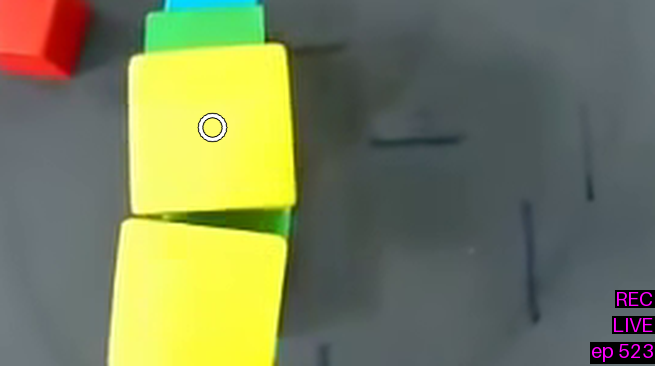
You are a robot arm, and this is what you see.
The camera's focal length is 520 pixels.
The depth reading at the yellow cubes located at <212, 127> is 9.1 centimeters.
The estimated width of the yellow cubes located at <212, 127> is 3.0 centimeters.
